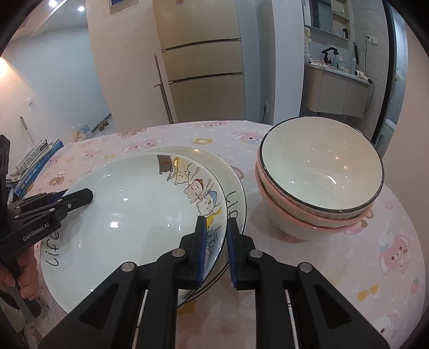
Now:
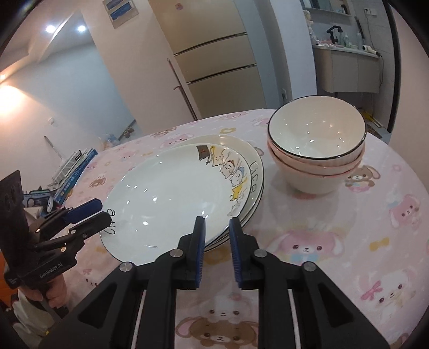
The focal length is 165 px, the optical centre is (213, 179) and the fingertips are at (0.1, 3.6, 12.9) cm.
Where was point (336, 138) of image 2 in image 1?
[341, 174]
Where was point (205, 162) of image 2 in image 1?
[167, 177]
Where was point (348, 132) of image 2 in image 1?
[358, 170]
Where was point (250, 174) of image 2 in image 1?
[226, 208]
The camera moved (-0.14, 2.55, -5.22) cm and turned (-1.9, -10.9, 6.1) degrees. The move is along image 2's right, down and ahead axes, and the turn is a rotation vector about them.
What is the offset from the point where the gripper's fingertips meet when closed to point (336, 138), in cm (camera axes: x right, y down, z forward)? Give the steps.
Match in image 1: (341, 174)
Lens distortion: large, but it mostly cancels out here
Without the rotation = (341, 174) rotated by (1.9, 10.9, -6.1) degrees = (399, 149)
Shift in x = 399 - 336 = 63 px
Pixels from centre = 399 - 213 = 186 px
Depth = (focal length * move right - pixels from centre * move ahead) / shift = (165 * (-0.14) - 186 * (-5.22)) / 63 = (-23.1 - (-970.92)) / 63 = 947.82 / 63 = 15.0 cm
Right of the camera ~ 14.4 cm
Down from the camera ~ -4.8 cm
Offset = (right, down, depth) - fingertips = (14.4, -4.8, 15.0) - (0.1, 3.6, 12.9) = (14.3, -8.4, 2.1) cm
Between the fingers? no
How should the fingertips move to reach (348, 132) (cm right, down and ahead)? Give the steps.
Match in image 1: (358, 170)
Lens distortion: large, but it mostly cancels out here
Without the rotation = (358, 170) rotated by (1.9, 10.9, -6.1) degrees = (424, 141)
Shift in x = 424 - 348 = 76 px
Pixels from centre = 424 - 213 = 211 px
Depth = (focal length * move right - pixels from centre * move ahead) / shift = (165 * (-0.14) - 211 * (-5.22)) / 76 = (-23.1 - (-1101.42)) / 76 = 1078.32 / 76 = 14.2 cm
Right of the camera ~ 16.2 cm
Down from the camera ~ -5.6 cm
Offset = (right, down, depth) - fingertips = (16.2, -5.6, 14.2) - (0.1, 3.6, 12.9) = (16.1, -9.2, 1.3) cm
Between the fingers? no
